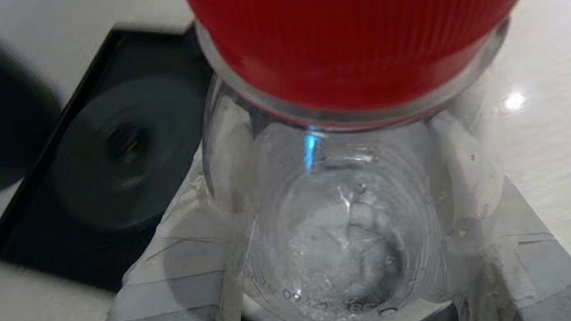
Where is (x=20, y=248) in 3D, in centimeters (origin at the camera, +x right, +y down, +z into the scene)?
(-19.4, 6.4, 31.3)

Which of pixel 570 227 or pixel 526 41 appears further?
pixel 526 41

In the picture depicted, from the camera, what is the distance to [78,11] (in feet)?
1.426

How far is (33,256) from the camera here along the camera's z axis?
0.308m

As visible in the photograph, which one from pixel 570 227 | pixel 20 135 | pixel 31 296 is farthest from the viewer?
pixel 20 135

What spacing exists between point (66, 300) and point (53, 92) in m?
0.194

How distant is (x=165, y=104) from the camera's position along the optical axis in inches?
12.72

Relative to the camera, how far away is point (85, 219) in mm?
304

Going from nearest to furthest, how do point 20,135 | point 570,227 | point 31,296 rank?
1. point 570,227
2. point 31,296
3. point 20,135

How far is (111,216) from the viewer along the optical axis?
300mm

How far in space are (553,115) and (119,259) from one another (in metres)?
0.322

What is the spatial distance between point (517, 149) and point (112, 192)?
0.286 m

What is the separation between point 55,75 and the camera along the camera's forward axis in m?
0.395

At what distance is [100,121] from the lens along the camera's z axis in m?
0.328

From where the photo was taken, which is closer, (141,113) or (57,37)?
(141,113)

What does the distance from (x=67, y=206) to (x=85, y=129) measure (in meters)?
0.061

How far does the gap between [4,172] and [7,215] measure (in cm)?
4.8

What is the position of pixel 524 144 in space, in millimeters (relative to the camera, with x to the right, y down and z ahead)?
(166, -11, 280)

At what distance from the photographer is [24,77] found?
0.351 metres

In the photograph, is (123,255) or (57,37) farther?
(57,37)

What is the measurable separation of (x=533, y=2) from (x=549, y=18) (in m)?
0.022

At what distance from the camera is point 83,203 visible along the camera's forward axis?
0.304 meters

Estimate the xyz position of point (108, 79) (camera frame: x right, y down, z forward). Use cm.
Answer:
(-15.8, -7.3, 37.6)
